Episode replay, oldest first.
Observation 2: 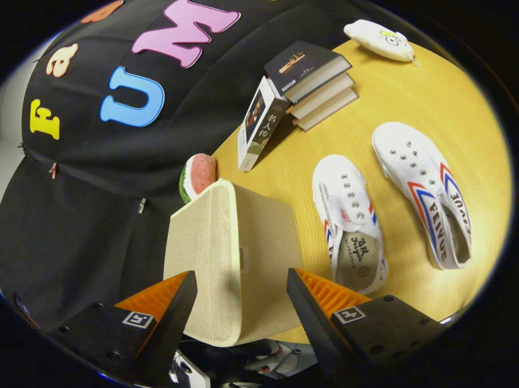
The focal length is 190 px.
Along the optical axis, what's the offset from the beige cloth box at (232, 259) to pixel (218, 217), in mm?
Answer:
From the camera, pixel (218, 217) is more distant than the beige cloth box at (232, 259) by 50 millimetres.
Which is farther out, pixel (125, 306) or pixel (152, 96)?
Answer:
Of pixel (125, 306) and pixel (152, 96), the one sitting further away is pixel (152, 96).
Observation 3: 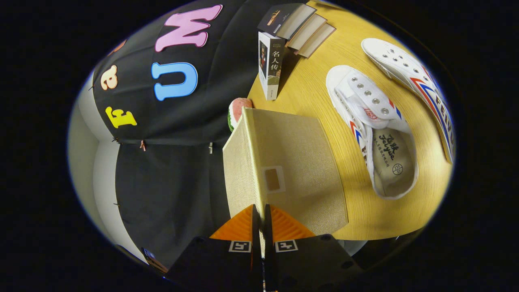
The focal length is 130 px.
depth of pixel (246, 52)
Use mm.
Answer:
In camera coordinates, pixel (246, 52) has a depth of 532 millimetres.
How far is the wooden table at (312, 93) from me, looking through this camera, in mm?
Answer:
The distance from the camera to the wooden table at (312, 93) is 296 millimetres.
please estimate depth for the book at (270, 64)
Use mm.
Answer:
The camera is separated from the book at (270, 64) by 294 millimetres.
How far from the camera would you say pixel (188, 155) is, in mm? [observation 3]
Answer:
The camera is separated from pixel (188, 155) by 1023 millimetres.
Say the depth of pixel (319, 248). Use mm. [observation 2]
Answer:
Relative to the camera, pixel (319, 248) sits at a depth of 300 millimetres.
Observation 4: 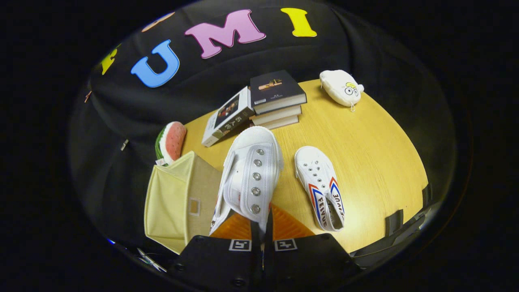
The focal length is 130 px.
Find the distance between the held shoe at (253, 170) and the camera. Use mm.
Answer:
The held shoe at (253, 170) has a depth from the camera of 128 millimetres.
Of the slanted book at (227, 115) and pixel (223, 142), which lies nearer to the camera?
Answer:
For the slanted book at (227, 115) versus pixel (223, 142), closer to the camera is the slanted book at (227, 115).
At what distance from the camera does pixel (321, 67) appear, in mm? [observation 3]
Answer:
Relative to the camera, pixel (321, 67) sits at a depth of 243 millimetres.
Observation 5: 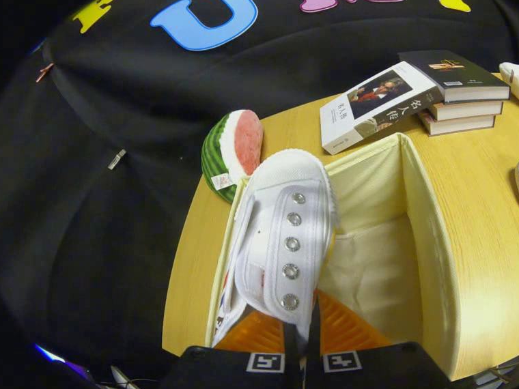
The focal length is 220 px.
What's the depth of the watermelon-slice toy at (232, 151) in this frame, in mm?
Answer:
From where the picture was taken, the watermelon-slice toy at (232, 151) is about 493 millimetres away.
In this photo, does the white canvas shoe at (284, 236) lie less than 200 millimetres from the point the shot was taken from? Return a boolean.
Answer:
true
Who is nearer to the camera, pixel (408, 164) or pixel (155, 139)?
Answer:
Checking pixel (408, 164) against pixel (155, 139), the one with less depth is pixel (408, 164).
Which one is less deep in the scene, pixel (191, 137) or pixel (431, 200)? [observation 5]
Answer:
Of pixel (191, 137) and pixel (431, 200), the lower depth value goes to pixel (431, 200).
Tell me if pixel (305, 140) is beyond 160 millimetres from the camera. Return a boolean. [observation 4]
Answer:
true
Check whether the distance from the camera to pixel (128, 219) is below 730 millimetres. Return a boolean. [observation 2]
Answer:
false
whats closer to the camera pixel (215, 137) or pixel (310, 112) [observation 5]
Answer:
Of pixel (310, 112) and pixel (215, 137), the one nearer the lens is pixel (215, 137).
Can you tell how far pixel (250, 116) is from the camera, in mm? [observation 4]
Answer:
From where the picture was taken, pixel (250, 116) is about 419 millimetres away.
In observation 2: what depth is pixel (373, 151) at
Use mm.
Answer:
The z-distance from the camera to pixel (373, 151) is 275 millimetres.
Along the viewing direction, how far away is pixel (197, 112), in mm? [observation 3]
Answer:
Relative to the camera, pixel (197, 112) sits at a depth of 872 millimetres.
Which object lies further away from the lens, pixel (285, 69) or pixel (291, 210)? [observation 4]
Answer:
Comparing how far pixel (285, 69) and pixel (291, 210) are from the camera, the farther is pixel (285, 69).
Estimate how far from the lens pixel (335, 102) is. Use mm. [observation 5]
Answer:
Pixel (335, 102) lies at roughly 500 millimetres from the camera.
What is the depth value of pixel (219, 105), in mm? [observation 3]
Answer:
The picture puts pixel (219, 105) at a depth of 874 millimetres.
